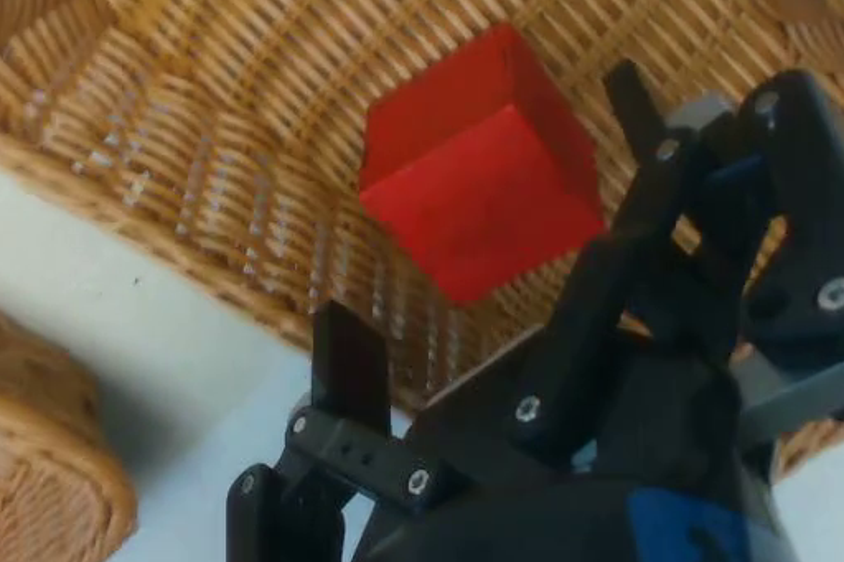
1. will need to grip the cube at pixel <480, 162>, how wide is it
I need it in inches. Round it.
3 in
